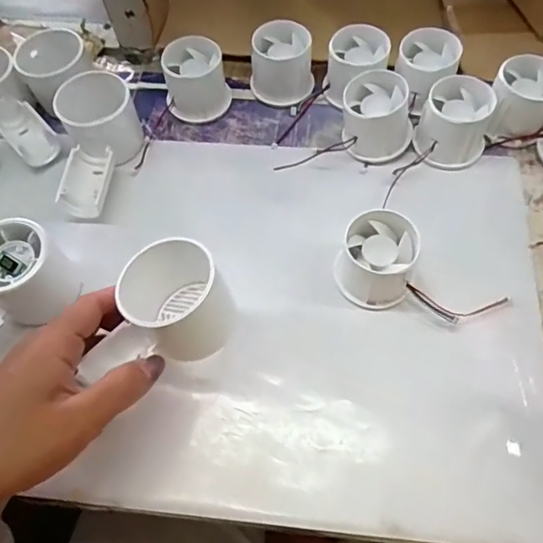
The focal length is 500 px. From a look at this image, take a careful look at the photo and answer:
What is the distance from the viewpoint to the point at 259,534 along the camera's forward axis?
0.514 m

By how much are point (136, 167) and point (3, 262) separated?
0.453 feet

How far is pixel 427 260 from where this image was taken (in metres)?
0.373

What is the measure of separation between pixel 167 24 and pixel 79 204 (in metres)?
0.227

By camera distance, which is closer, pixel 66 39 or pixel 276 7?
pixel 66 39

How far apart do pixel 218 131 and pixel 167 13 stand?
15.8 cm

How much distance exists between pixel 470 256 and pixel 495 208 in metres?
0.051

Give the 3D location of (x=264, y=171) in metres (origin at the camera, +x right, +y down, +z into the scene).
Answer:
(-0.005, -0.080, 0.396)

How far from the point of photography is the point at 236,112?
1.495ft

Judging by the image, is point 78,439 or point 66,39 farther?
point 66,39

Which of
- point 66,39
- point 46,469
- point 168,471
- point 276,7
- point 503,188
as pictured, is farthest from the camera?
point 276,7

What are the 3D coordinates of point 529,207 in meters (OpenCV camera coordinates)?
(0.205, -0.051, 0.393)

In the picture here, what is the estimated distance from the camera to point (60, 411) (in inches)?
9.91

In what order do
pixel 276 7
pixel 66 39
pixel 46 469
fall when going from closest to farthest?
pixel 46 469
pixel 66 39
pixel 276 7

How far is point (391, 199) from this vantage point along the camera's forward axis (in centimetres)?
39.3

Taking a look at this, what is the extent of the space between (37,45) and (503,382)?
1.540 ft

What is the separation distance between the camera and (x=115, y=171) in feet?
1.364

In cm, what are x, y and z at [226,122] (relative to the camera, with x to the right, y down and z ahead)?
(-4.1, -13.6, 45.3)

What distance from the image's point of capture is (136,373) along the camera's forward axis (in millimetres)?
273

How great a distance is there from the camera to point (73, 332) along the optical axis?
279mm

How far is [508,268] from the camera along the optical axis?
1.211 feet

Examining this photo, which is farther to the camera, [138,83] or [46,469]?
[138,83]

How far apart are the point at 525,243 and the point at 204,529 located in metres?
0.390
